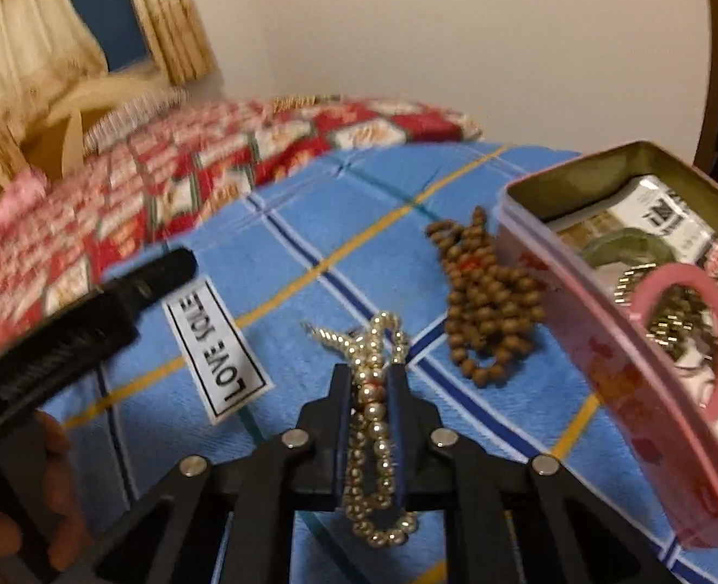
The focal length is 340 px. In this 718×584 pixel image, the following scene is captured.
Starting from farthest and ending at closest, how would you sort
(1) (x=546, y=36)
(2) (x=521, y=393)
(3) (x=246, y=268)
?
1. (1) (x=546, y=36)
2. (3) (x=246, y=268)
3. (2) (x=521, y=393)

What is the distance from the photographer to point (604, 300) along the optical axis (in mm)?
95

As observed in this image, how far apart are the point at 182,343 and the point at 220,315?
0.03 meters

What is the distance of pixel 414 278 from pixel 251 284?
96 mm

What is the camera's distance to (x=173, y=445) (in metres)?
0.13

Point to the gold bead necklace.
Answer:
(373, 424)

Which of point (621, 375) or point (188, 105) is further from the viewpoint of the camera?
point (188, 105)

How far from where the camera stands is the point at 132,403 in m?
0.14

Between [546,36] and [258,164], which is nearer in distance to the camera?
[258,164]

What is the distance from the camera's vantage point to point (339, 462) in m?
0.07

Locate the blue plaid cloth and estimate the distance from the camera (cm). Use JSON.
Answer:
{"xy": [319, 222], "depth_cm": 21.8}

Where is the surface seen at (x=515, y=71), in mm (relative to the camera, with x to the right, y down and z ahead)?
(554, -782, 895)

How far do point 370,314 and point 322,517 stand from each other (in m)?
0.10

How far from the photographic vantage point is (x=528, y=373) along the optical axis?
0.13 meters

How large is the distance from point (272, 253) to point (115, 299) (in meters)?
0.13

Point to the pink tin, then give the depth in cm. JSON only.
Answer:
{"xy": [618, 386], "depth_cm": 9.5}

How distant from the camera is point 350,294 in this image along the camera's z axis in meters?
0.18

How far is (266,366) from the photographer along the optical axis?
15.7cm

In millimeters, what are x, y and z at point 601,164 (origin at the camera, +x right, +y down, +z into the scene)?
(149, -78, 153)

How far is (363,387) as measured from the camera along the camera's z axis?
0.385ft
